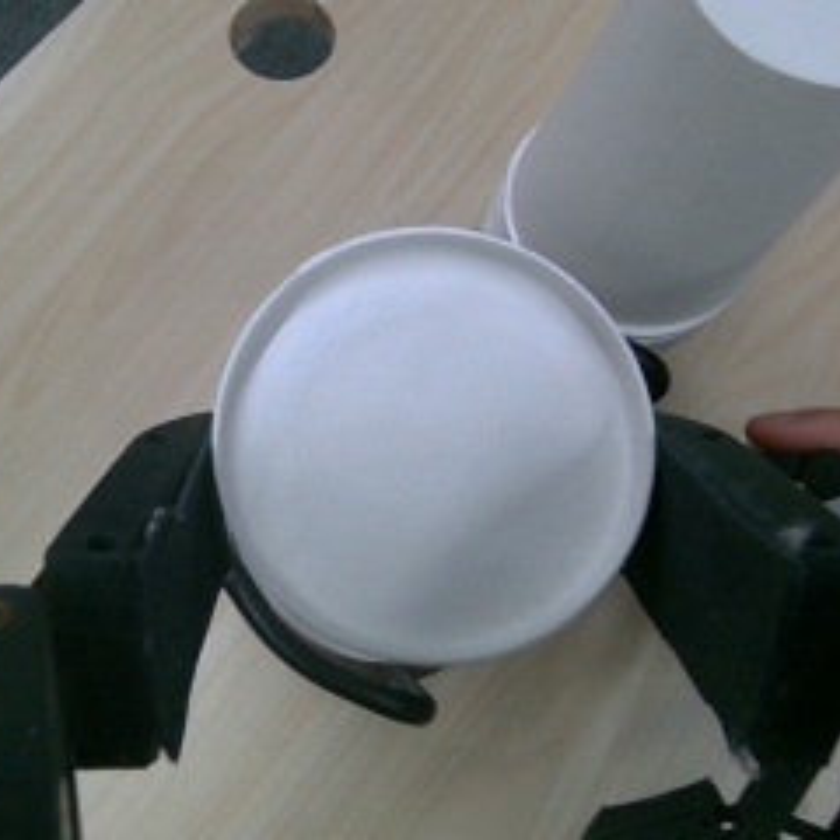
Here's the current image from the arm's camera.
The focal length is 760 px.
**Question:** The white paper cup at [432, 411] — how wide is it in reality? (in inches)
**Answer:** 2.0 inches

